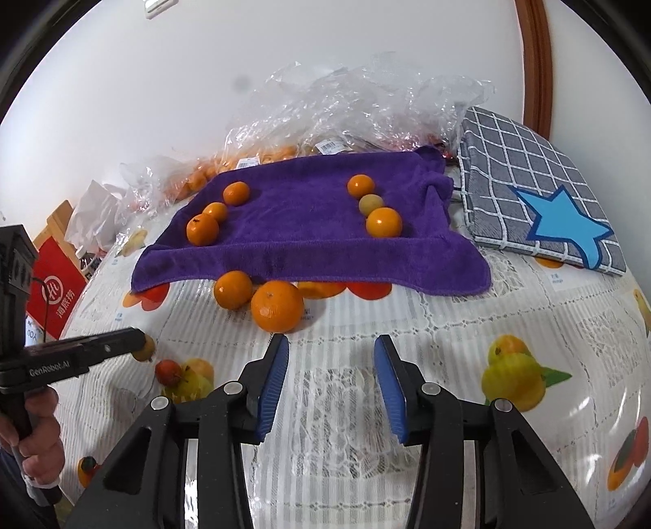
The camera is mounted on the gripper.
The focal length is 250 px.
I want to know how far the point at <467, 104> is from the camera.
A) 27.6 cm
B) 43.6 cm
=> A
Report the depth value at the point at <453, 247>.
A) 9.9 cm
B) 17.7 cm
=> B
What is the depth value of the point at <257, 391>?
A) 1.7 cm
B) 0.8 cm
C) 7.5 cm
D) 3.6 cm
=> C
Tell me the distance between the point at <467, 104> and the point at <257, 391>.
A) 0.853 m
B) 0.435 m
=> B
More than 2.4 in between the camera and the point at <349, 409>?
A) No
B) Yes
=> B
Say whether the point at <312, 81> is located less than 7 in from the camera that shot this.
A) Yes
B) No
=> B
